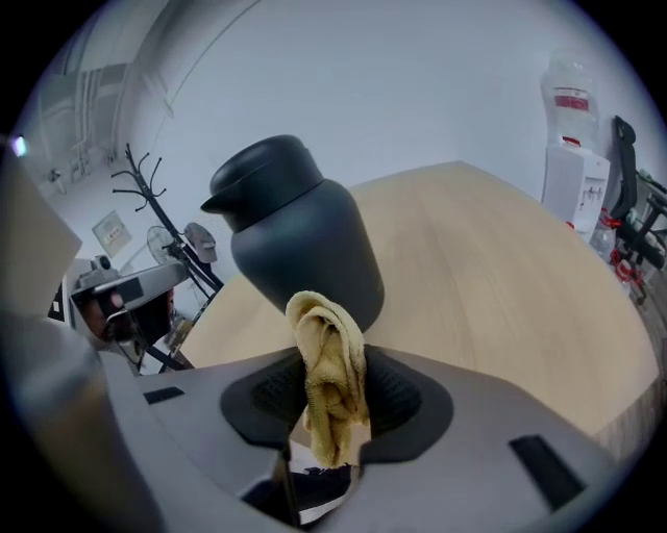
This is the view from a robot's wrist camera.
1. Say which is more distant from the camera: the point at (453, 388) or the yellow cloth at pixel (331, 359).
Looks like the yellow cloth at pixel (331, 359).
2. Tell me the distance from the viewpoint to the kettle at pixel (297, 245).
About 10.0 cm from the camera.
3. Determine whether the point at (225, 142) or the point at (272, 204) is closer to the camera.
Closer: the point at (272, 204)
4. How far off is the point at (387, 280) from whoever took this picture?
The point at (387, 280) sits about 24.5 cm away.
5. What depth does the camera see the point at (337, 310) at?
9.6 cm from the camera.
